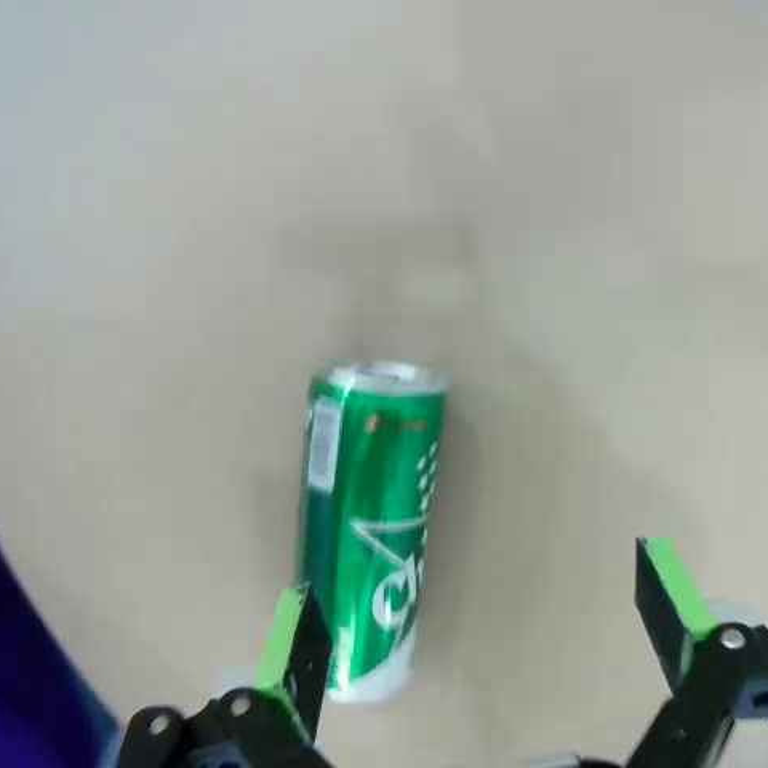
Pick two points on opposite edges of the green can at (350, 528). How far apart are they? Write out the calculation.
Actual span ≈ 4.5 cm
Edge pixels: (303, 523), (426, 538)
Span in pixels = √((426 − 303)² + (538 − 523)²) = 124 px
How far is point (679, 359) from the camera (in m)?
0.241
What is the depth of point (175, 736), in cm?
8.1
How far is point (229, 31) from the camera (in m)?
0.214
